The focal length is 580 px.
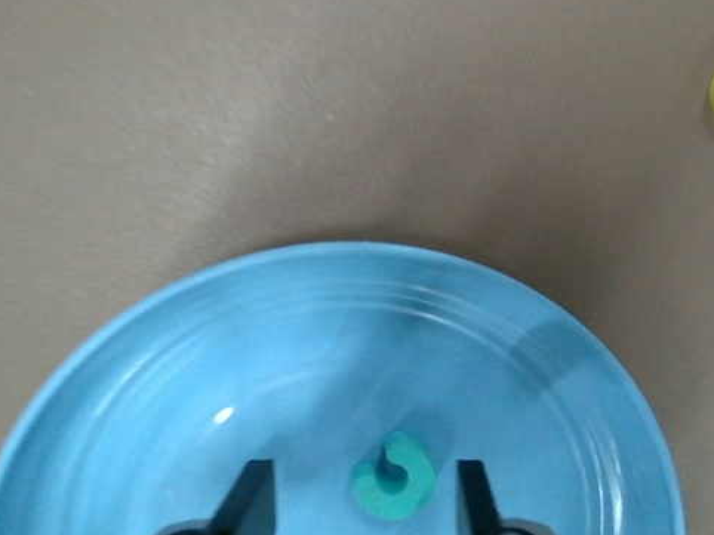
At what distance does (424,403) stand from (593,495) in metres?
0.062

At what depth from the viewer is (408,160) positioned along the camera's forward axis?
0.171 metres

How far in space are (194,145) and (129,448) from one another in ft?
0.292

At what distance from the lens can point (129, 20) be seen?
0.165 meters

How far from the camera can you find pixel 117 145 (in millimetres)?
168

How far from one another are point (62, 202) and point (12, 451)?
0.223 ft

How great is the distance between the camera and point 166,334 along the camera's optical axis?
160 millimetres

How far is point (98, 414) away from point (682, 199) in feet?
0.608

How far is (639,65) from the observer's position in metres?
0.170

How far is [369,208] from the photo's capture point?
172 millimetres

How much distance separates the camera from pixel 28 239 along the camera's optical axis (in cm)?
17.0

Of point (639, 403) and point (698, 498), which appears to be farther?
point (698, 498)

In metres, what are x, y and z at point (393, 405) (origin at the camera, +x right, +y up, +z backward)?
(0.011, -0.042, -0.173)

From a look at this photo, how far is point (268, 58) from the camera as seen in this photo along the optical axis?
167 mm

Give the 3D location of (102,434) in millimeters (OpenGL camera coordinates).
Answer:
(-71, -47, -166)

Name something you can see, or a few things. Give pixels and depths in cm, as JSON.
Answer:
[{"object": "blue plate", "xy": [114, 412], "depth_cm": 16.5}]
